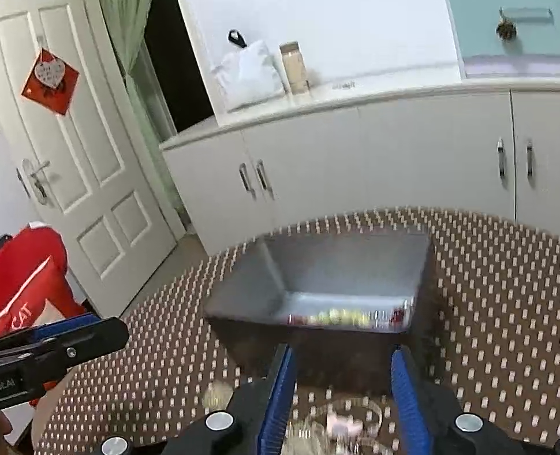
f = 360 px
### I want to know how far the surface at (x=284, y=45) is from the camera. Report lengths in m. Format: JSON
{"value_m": 1.178}

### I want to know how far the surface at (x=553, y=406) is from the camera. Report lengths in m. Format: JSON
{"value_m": 0.141}

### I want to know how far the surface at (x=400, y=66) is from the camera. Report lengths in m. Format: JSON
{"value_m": 1.126}

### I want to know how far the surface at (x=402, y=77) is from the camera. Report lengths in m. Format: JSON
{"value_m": 0.975}

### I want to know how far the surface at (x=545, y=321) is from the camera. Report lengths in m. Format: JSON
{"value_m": 0.195}

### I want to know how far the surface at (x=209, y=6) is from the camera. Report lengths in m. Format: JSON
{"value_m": 1.344}

